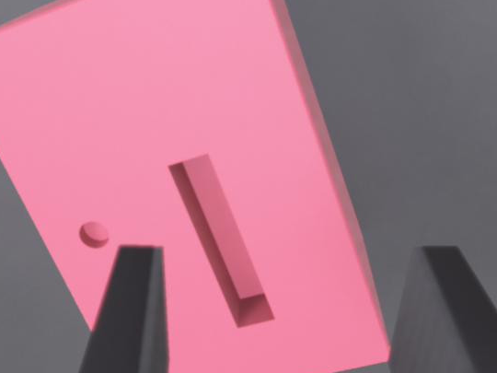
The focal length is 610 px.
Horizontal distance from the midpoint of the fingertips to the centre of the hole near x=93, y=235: 1.7 in
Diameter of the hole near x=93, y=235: 0.3 in
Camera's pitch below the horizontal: 64°
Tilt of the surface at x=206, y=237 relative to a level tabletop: 90°
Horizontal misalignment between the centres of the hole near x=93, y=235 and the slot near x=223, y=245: 1.1 in
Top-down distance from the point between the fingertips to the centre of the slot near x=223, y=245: 0.8 in
